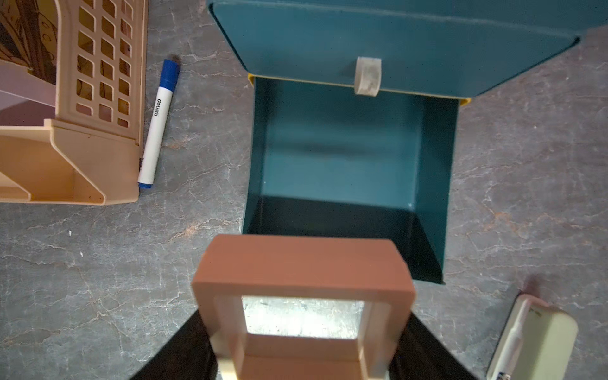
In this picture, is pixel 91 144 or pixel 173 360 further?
pixel 91 144

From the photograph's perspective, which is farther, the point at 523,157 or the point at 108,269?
the point at 108,269

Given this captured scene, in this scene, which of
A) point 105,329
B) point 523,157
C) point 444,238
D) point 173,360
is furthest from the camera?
point 105,329

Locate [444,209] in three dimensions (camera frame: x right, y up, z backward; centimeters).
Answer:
(13.1, -2.0, -19.3)

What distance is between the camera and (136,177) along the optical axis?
0.255 metres

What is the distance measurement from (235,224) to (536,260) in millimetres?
350

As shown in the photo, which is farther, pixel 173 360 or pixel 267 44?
pixel 267 44

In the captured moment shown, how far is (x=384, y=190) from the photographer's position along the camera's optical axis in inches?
9.74

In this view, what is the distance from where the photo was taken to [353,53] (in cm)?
13.6

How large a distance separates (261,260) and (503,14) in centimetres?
14.3

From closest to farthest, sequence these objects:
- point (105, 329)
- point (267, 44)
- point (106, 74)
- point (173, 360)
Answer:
point (173, 360) < point (267, 44) < point (106, 74) < point (105, 329)

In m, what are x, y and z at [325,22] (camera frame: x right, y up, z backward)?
(0.013, 0.081, -0.113)

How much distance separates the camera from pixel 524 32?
102mm

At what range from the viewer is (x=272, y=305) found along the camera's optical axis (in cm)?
25.5

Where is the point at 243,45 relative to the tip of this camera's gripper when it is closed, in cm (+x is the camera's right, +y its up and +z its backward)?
(-3.8, 13.8, -4.6)

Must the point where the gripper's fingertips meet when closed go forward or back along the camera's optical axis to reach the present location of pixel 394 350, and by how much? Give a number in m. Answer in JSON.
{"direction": "back", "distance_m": 0.030}

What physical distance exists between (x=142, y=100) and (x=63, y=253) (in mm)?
208

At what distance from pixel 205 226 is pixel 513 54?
11.66 inches

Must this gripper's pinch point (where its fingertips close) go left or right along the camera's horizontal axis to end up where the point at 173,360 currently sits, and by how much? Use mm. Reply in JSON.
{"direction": "left", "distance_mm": 33}

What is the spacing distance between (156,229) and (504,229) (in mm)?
414

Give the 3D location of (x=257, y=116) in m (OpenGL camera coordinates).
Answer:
(-0.041, 0.063, -0.206)

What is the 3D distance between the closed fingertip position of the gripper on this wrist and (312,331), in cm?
19.2

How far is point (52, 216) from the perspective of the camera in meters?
0.271

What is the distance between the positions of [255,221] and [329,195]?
0.089 m

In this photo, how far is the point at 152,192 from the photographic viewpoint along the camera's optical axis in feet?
0.868

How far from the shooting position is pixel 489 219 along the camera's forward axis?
9.61 inches

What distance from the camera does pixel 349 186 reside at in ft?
0.818
